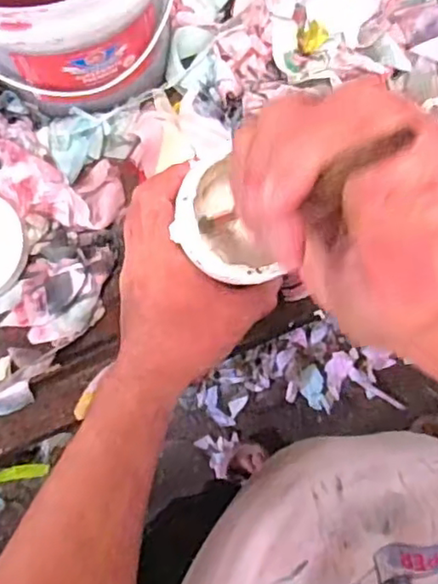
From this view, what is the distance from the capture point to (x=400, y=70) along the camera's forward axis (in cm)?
56.2

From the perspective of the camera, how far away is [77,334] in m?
0.530

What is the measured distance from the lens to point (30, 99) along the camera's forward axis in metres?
0.533

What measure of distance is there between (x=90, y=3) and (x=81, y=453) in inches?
11.89

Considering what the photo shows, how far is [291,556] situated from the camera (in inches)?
14.80

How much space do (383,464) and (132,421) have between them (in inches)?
6.79

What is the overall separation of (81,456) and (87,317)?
5.71 inches

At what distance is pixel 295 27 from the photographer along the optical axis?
538 millimetres

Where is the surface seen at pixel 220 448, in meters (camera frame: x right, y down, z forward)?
(0.004, 0.343, 1.416)

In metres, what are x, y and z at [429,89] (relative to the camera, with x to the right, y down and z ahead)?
(0.197, -0.190, 0.559)

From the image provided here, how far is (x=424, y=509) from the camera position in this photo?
374 millimetres

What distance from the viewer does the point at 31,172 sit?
0.517 meters

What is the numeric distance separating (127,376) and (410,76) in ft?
1.242

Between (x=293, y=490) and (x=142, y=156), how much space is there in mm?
306

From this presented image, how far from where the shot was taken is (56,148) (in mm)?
548

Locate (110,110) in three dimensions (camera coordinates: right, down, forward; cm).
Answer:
(-9.8, -16.7, 55.3)

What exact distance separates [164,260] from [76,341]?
167 millimetres

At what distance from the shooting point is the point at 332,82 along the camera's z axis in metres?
0.552
